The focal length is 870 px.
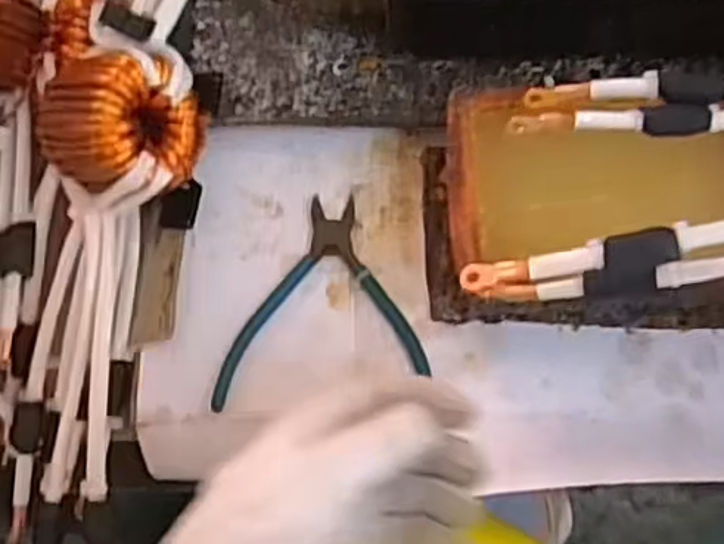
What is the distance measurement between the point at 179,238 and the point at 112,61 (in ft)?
0.392

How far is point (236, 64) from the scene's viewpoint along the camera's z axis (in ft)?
1.984

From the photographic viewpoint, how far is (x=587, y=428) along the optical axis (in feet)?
1.652

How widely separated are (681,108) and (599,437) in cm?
20.6

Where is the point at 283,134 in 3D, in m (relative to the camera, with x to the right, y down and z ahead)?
(-0.052, -0.093, 0.586)

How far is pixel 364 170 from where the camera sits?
1.883ft

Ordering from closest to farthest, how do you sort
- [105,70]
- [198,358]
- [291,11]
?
[105,70] → [198,358] → [291,11]

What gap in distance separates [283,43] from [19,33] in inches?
6.74

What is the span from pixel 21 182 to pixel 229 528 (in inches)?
11.78

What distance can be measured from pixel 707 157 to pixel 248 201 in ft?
0.949

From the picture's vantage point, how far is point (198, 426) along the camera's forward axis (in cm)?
52.5

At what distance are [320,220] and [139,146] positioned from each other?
0.125 meters

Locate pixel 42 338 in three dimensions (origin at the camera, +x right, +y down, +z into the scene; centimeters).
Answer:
(-18.5, 3.7, 53.2)

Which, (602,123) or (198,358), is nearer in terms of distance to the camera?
(602,123)

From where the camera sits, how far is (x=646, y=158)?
0.509 meters

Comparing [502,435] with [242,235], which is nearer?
[502,435]

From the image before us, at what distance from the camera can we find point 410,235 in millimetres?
554

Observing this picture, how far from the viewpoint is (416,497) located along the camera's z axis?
1.295 feet

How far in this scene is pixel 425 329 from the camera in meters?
0.529

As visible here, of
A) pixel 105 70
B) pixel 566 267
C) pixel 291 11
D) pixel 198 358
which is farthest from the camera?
pixel 291 11

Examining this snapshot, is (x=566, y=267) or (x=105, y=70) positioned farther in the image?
(x=105, y=70)

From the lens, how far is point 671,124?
1.258ft

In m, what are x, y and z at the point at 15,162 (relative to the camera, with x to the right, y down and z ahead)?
(-0.211, -0.068, 0.553)
